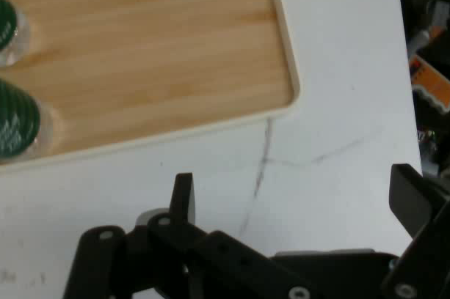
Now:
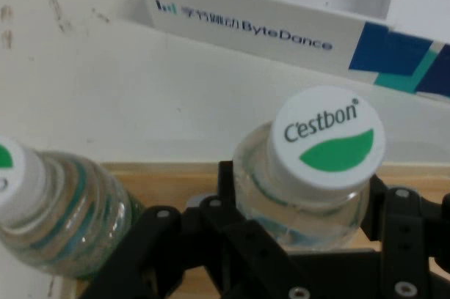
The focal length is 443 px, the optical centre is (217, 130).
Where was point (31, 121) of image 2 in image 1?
out of view
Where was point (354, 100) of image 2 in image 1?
out of view
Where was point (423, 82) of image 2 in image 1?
out of view
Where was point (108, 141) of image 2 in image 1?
out of view
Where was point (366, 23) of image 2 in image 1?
out of view
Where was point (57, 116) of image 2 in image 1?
out of view
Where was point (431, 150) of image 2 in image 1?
out of view
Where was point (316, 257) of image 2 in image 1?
on the gripper
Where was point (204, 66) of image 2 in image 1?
out of view
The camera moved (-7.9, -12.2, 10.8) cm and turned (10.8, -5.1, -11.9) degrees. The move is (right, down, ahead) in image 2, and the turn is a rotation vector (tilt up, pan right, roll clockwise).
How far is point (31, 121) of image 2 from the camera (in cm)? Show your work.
Same point in image 1: out of view, so can't triangulate
Estimated depth ≈ 37.4 cm
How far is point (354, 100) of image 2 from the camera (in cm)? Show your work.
Same point in image 1: out of view, so can't triangulate
Estimated depth ≈ 13.3 cm
